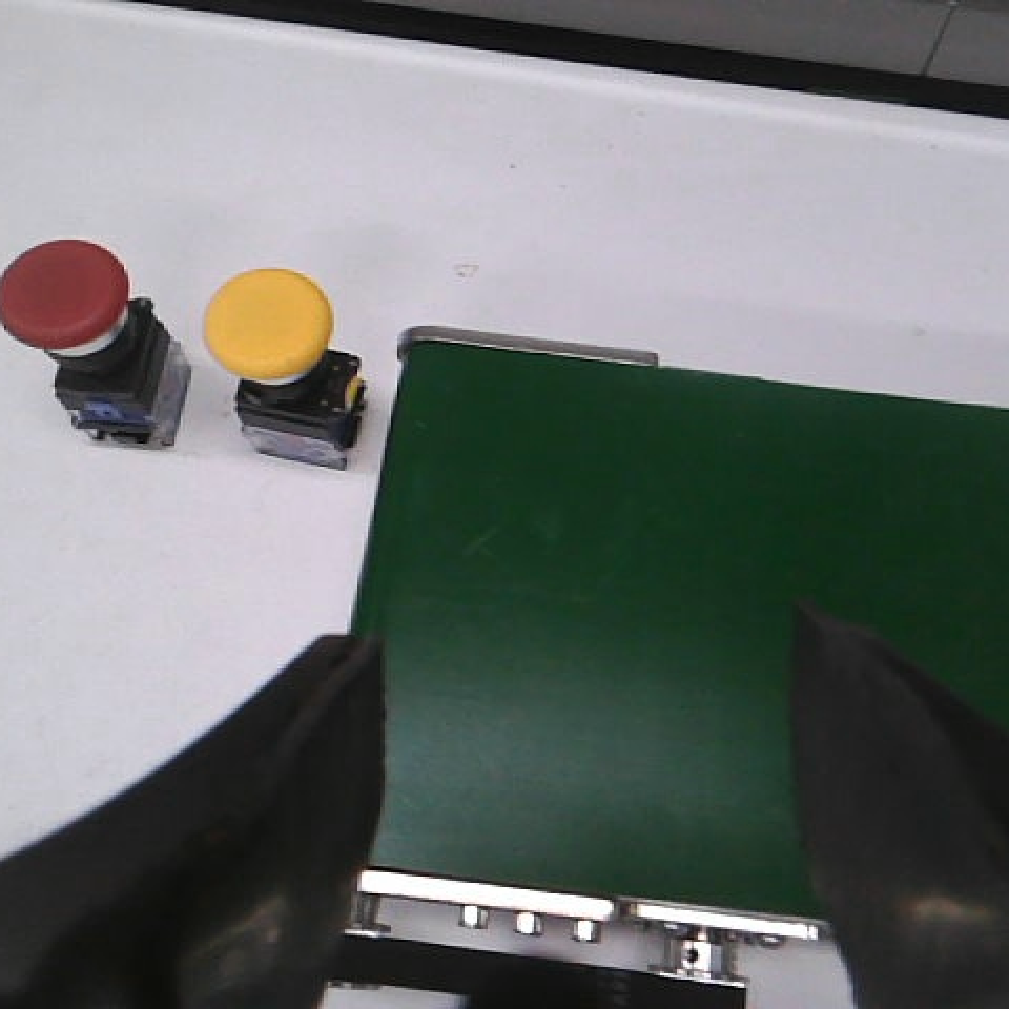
In the camera's image, would moving the green conveyor belt at (602, 534) straight to the left head it toward the yellow button at (270, 316)?
Options: yes | no
Answer:
yes
Is this statement false or true: the yellow button at (270, 316) is not to the left of the green conveyor belt at (602, 534)?
Options: false | true
Answer:
false
